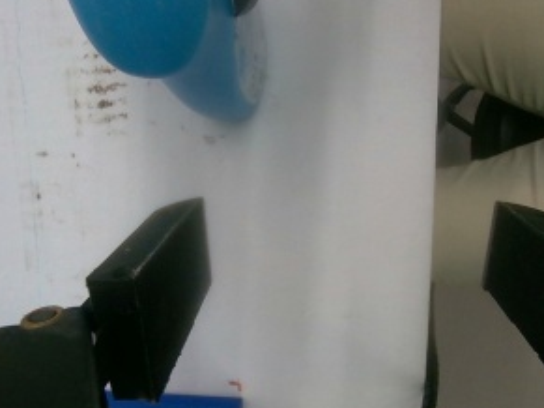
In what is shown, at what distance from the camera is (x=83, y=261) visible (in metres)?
0.317

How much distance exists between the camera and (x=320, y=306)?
30.0 centimetres

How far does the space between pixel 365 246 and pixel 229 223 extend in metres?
0.102

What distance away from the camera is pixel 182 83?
0.182 meters

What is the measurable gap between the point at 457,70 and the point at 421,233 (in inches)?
9.68

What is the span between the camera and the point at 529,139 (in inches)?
19.06

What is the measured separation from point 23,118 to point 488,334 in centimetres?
99.8

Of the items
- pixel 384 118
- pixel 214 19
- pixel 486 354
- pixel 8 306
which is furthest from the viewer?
pixel 486 354

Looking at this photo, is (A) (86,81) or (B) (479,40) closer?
(A) (86,81)

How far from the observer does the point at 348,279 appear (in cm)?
29.7

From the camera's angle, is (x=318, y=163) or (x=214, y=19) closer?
(x=214, y=19)

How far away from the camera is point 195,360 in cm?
31.4

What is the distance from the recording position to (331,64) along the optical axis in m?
0.284

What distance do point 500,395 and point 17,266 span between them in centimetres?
104.8

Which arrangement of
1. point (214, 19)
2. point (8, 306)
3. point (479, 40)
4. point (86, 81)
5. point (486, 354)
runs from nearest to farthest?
point (214, 19)
point (86, 81)
point (8, 306)
point (479, 40)
point (486, 354)

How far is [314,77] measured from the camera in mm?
286

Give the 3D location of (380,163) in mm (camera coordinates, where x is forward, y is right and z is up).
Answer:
(287, 79, 29)

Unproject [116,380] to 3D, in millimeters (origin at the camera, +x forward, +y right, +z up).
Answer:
(76, -28, -33)

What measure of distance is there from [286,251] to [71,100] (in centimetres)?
19.2

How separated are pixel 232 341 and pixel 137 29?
237mm

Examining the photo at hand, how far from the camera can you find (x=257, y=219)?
300 mm

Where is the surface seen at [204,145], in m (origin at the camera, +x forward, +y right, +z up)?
(0.299, -0.048, 0.043)

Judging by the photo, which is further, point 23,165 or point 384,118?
point 23,165
